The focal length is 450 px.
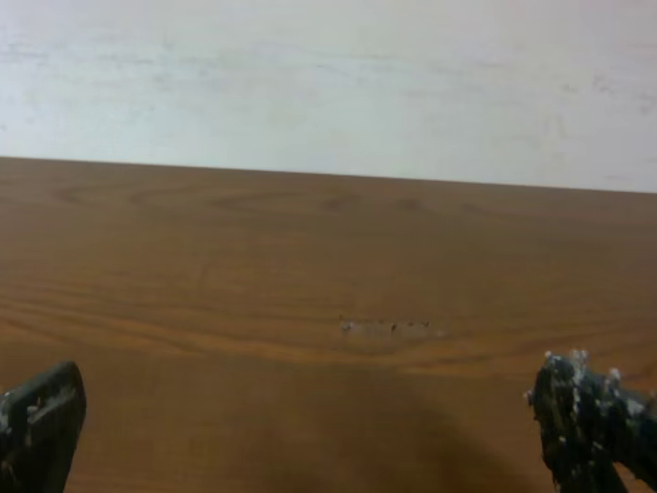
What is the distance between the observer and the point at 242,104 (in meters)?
0.568

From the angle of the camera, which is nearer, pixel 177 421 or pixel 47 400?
pixel 47 400

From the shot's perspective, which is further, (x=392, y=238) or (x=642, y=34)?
(x=642, y=34)

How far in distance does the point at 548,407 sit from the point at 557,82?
1.874 ft

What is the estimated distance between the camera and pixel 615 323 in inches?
15.17

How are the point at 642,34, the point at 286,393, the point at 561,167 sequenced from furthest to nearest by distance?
1. the point at 561,167
2. the point at 642,34
3. the point at 286,393

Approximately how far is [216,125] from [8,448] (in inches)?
21.83

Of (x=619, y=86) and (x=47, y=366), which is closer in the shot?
(x=47, y=366)

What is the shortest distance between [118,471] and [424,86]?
20.06 inches

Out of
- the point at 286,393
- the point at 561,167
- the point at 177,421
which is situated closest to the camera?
the point at 177,421

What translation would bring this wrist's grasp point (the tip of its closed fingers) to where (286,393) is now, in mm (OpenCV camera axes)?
(-23, 65, 205)

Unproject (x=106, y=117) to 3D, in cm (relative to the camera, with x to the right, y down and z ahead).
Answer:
(-29.9, -17.4, 57.7)

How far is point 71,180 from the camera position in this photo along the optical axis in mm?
559

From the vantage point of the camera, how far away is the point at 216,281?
39.9 centimetres

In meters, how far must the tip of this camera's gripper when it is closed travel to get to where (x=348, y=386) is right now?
0.224

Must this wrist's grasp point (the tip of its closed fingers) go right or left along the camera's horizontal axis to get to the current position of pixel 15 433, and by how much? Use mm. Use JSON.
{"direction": "left", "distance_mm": 48}

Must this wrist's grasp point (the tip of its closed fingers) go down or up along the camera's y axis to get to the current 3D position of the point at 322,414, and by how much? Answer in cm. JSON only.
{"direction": "down", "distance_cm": 7.4}

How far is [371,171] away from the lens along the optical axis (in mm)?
612

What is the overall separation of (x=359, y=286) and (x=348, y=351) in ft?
0.271

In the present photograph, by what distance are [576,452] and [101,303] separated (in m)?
0.367

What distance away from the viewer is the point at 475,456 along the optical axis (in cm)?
27.1

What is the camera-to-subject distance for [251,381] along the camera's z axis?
1.003 ft

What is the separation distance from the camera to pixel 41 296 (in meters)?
0.366

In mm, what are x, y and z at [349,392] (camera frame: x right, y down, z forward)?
(14, 99, 304)

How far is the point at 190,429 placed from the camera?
0.271 m

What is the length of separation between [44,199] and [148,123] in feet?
0.533

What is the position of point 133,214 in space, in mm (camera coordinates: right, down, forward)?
(-222, -37, 492)
